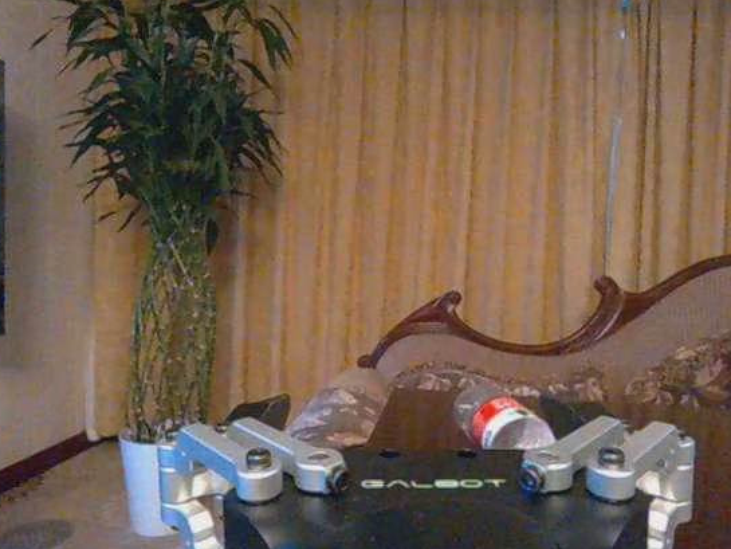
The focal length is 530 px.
real distance pixel (98, 310) to pixel (350, 232) = 1.32 m
depth at pixel (98, 310) = 2.66 m
pixel (331, 26) camera distance = 2.52 m
more remote of pixel (431, 285) and pixel (352, 372) = pixel (431, 285)
